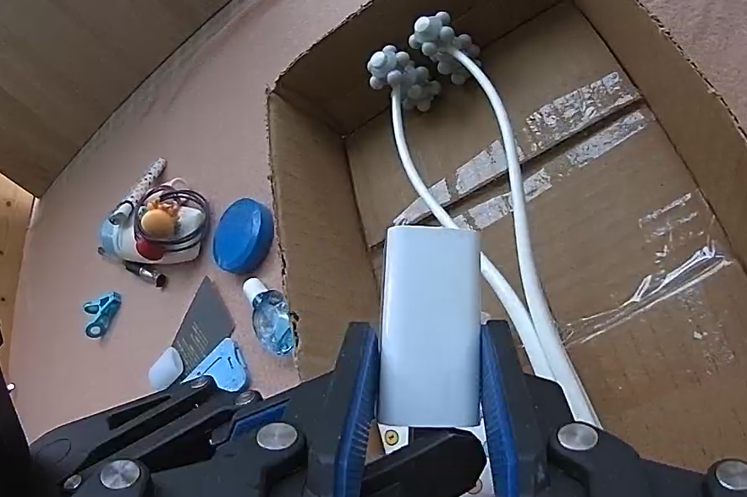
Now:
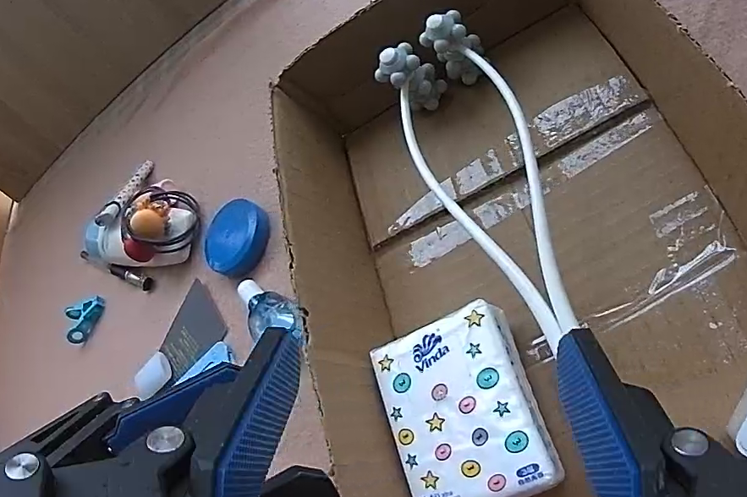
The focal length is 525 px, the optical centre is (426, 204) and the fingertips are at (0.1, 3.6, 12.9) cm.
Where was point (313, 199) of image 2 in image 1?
[308, 205]
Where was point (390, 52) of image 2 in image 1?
[379, 57]
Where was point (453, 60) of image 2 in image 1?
[443, 61]
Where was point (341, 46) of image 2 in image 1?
[333, 51]
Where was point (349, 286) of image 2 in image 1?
[343, 290]
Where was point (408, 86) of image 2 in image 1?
[399, 89]
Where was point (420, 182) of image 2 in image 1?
[411, 187]
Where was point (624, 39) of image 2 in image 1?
[615, 37]
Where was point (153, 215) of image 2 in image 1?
[163, 215]
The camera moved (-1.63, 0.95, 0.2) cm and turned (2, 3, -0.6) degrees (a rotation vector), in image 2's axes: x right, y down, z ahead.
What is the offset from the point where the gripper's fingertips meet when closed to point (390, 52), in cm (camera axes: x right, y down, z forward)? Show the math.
Same point in image 1: (379, 57)
Lens distortion: small
With the camera's turn undone = (379, 57) rotated by (-2, -3, 0.6) degrees = (353, 75)
Disparity in x = 353 - 390 = -37 px
Pixels from centre = 353 - 426 = -73 px
Depth = (focal length * move right - pixels from centre * move ahead) / disparity = (525 * (-1.63) - (-73) * 0.2) / (-37) = (-855.75 - (-14.6)) / (-37) = -841.15 / (-37) = 22.7 cm
Right of the camera ~ -1.6 cm
Down from the camera ~ -6.8 cm
From the fingertips = (right, down, depth) - fingertips = (-1.6, -6.8, 22.7) - (0.1, 3.6, 12.9) = (-1.7, -10.4, 9.8) cm
Between the fingers? no
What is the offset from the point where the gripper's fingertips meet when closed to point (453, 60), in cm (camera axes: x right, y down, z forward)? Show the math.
Same point in image 1: (443, 61)
Lens distortion: small
With the camera's turn undone = (443, 61) rotated by (-2, -3, 0.6) degrees = (417, 81)
Disparity in x = 417 - 453 = -36 px
Pixels from centre = 417 - 426 = -9 px
Depth = (focal length * move right - pixels from centre * move ahead) / disparity = (525 * (-1.63) - (-9) * 0.2) / (-36) = (-855.75 - (-1.8)) / (-36) = -853.95 / (-36) = 23.7 cm
Right of the camera ~ 1.2 cm
Down from the camera ~ -6.7 cm
From the fingertips = (right, down, depth) - fingertips = (1.2, -6.7, 23.7) - (0.1, 3.6, 12.9) = (1.1, -10.3, 10.8) cm
Between the fingers? no
